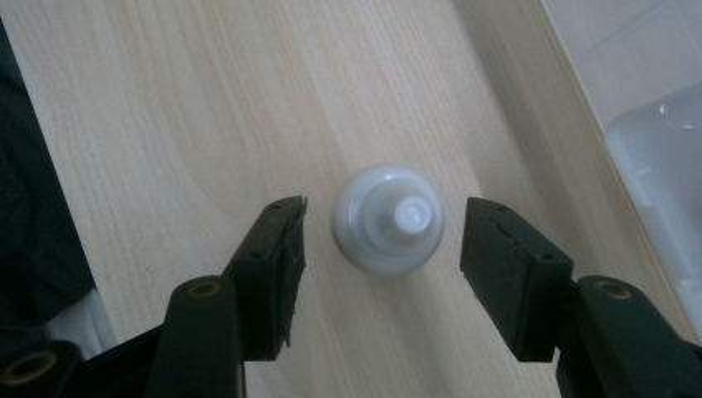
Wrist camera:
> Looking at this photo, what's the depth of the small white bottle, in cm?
12.9 cm or so.
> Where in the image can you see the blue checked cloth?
I can't answer that: there isn't a blue checked cloth in the photo.
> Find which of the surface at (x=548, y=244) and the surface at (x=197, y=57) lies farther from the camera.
The surface at (x=197, y=57) is the farther one.
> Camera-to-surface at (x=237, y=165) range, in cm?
Maybe 14.3 cm.
